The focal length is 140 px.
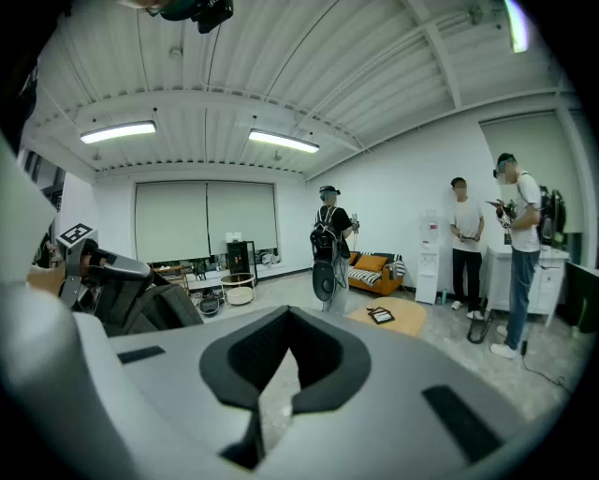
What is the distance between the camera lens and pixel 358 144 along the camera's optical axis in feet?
7.094

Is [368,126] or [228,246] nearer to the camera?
[368,126]

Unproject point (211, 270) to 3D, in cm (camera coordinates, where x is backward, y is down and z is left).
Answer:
(-278.3, 65.1, 182.1)

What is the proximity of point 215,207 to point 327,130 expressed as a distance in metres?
2.620

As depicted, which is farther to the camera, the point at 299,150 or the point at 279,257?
the point at 279,257

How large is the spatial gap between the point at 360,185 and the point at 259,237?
2.483 meters

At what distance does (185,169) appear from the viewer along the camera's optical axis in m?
2.339

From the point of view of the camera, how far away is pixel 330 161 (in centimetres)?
282.8

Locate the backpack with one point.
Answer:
(141, 303)

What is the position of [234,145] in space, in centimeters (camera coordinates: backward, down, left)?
(-211.6, -166.3, 106.7)

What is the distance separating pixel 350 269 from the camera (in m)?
2.346

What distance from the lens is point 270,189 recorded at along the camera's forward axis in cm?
346.8

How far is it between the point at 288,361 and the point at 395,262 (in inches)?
74.19

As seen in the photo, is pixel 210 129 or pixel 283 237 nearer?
pixel 210 129

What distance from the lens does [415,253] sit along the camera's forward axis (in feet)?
5.748

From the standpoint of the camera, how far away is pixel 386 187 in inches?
81.24

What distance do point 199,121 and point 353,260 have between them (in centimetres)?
335.5

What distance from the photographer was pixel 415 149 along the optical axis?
5.039 ft
